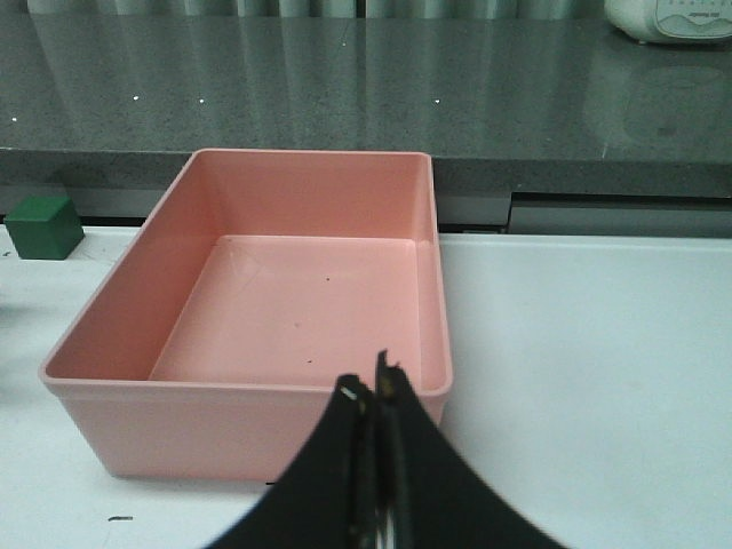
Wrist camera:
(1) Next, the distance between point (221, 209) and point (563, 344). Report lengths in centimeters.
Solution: They're about 36.9 cm apart.
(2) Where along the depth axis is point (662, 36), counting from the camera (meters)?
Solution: Roughly 0.891 m from the viewpoint.
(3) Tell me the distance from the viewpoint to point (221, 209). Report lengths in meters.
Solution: The camera is 0.606 m from point (221, 209).
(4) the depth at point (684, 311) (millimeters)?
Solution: Looks like 524 mm.
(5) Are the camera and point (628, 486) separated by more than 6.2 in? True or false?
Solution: true
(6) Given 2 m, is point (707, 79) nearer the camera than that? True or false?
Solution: true
